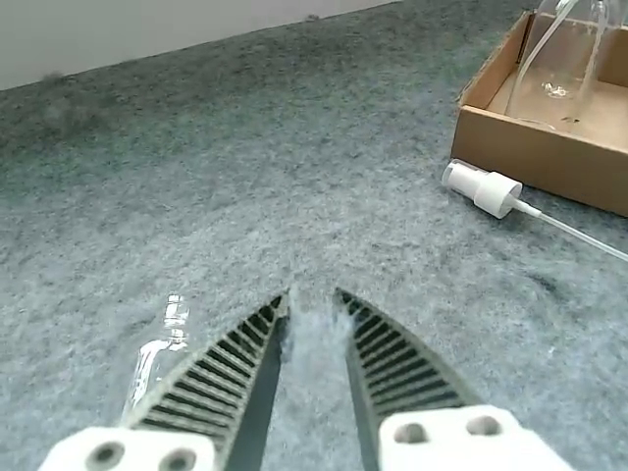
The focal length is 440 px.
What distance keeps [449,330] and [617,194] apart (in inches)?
5.05

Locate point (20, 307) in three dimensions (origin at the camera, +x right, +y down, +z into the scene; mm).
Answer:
(-157, 40, 239)

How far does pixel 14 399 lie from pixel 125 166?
17.1cm

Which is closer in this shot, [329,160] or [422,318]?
[422,318]

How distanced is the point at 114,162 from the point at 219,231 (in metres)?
0.113

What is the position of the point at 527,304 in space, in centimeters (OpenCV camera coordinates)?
(10.8, 3.6, 22.5)

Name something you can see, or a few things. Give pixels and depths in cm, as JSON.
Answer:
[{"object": "box", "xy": [535, 156], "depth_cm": 26.4}, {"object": "bare bottle", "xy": [155, 356], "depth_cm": 21.4}]

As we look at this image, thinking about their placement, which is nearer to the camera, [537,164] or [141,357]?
[141,357]

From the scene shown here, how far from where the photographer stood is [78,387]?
20.6 cm

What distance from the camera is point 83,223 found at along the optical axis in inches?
11.08

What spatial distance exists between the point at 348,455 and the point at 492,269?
12.5 centimetres

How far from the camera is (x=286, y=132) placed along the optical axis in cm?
33.9

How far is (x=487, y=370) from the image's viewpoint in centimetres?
20.2

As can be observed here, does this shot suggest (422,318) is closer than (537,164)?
Yes

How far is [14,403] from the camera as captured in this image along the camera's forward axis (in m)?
0.202

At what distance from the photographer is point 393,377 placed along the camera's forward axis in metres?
0.098

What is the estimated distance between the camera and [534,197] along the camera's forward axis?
27.6 centimetres

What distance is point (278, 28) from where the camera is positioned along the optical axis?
1.518 ft
